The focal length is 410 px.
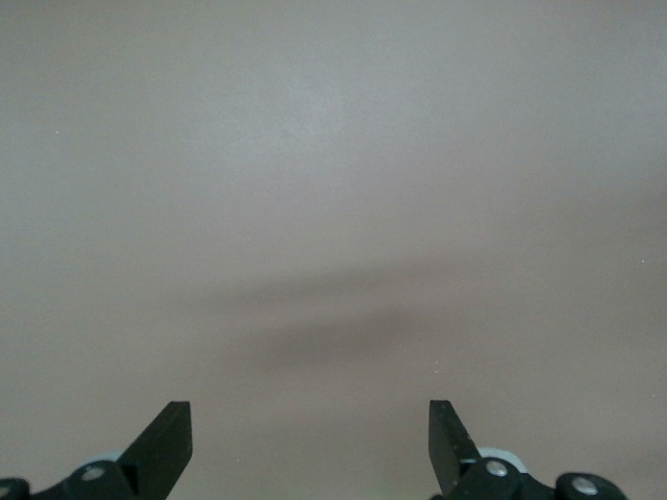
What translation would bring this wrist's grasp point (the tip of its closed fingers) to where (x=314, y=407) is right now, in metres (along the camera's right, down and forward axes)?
(-0.024, 0.169, 0.444)

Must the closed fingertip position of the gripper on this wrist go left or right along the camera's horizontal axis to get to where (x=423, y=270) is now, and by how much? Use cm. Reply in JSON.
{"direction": "right", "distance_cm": 13.4}

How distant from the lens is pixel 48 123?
515 millimetres

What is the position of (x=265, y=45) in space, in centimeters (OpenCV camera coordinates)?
(-9.1, -26.5, 50.8)

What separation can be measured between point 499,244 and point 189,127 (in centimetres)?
45.2

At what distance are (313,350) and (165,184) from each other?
0.31 metres

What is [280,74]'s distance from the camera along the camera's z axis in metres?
0.52

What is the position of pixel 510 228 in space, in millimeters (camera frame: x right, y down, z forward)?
(244, -37, 567)

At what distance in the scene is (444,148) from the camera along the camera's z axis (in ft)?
1.78

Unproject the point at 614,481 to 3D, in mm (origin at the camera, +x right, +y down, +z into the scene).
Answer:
(452, 370, 653)

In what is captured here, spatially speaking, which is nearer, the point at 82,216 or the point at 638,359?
the point at 82,216

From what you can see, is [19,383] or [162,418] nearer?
[162,418]

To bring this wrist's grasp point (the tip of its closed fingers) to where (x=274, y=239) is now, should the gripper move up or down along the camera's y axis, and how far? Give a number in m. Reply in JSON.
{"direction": "up", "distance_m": 0.084}

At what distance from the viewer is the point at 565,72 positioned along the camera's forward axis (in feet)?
1.74

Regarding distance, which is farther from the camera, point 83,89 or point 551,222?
point 551,222

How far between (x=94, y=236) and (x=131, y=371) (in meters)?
0.20

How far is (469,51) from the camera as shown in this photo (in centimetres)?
52.0

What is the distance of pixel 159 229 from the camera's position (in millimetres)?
547

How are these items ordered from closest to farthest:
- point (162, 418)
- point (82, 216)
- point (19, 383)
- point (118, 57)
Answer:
point (162, 418) < point (118, 57) < point (82, 216) < point (19, 383)

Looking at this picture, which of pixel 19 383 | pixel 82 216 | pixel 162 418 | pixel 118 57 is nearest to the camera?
pixel 162 418

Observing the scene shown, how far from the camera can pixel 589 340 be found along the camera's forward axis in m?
0.60

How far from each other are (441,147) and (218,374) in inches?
17.78

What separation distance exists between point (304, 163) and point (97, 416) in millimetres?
483

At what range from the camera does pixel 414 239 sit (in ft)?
1.85

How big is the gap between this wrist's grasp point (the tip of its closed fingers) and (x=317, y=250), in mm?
404

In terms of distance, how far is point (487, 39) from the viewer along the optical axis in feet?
1.70

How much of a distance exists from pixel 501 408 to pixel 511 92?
1.522 ft
